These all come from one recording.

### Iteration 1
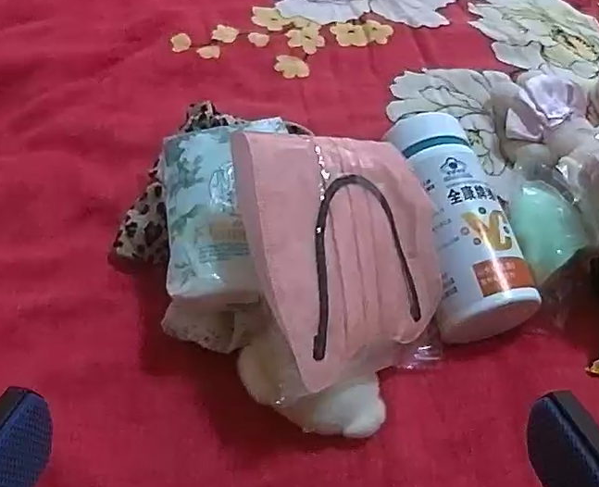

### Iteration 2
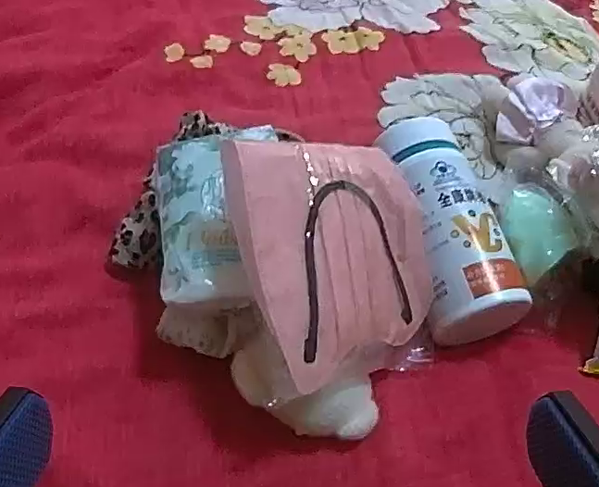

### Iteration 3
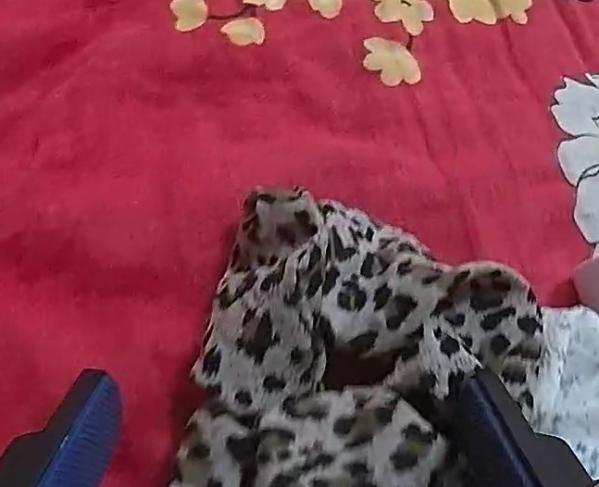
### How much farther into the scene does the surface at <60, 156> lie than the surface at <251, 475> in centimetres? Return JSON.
{"result_cm": 4.9}

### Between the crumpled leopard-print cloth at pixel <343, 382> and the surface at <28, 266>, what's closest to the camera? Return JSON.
{"result": "crumpled leopard-print cloth at pixel <343, 382>"}

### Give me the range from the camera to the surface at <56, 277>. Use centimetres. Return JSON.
{"result_cm": 14.5}

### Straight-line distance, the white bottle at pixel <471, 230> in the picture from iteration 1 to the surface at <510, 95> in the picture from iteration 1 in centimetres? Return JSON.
{"result_cm": 11.9}

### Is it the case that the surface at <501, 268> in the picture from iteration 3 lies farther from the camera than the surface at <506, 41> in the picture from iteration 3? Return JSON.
{"result": false}

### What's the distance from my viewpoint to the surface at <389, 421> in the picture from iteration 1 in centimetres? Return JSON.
{"result_cm": 22.7}

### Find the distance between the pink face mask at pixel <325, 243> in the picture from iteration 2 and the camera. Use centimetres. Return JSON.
{"result_cm": 21.0}

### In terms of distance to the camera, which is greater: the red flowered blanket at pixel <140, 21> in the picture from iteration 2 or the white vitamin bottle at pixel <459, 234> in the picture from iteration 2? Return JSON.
{"result": "red flowered blanket"}

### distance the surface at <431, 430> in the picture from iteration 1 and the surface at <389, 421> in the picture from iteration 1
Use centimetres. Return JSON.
{"result_cm": 1.9}

